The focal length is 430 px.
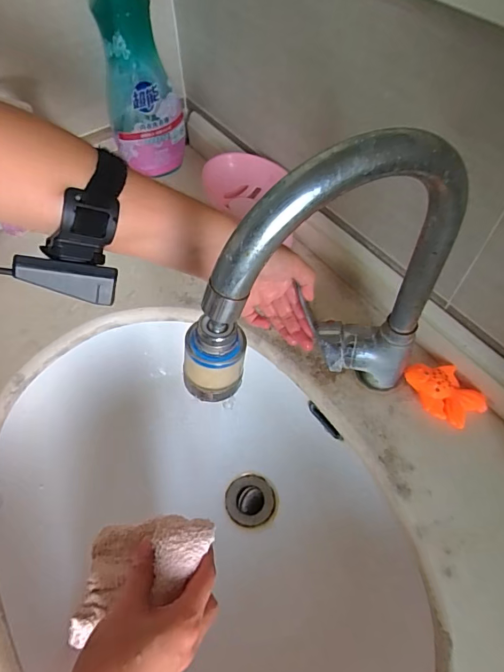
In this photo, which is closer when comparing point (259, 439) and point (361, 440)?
point (361, 440)

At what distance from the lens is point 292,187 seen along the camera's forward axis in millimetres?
197

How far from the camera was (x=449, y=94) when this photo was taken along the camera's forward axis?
0.321 meters

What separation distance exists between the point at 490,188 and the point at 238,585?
18.11 inches

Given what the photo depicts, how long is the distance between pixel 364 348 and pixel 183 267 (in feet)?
0.610

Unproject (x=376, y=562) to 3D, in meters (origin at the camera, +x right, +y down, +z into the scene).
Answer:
(0.127, 0.232, 0.438)

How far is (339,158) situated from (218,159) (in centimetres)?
40.0

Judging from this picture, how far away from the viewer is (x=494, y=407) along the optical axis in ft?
1.406

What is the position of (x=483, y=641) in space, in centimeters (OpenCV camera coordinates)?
(17.6, 23.2, 32.5)

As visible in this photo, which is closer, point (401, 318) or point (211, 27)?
point (401, 318)

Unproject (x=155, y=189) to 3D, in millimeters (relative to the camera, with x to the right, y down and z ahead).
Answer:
(-70, -107, 311)

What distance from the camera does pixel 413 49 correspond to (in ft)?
1.073

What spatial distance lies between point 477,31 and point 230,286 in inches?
9.46

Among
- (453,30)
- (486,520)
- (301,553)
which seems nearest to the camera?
(453,30)

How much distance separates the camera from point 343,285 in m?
0.523

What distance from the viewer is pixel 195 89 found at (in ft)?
2.061

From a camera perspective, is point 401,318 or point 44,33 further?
point 44,33

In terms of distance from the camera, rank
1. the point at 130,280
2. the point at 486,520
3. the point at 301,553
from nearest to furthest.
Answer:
the point at 486,520 < the point at 301,553 < the point at 130,280

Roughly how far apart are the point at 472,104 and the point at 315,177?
197 mm

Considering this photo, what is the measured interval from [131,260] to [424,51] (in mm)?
380

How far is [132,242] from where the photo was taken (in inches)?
12.41

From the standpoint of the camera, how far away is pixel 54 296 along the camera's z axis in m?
0.525

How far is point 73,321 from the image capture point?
0.498 meters
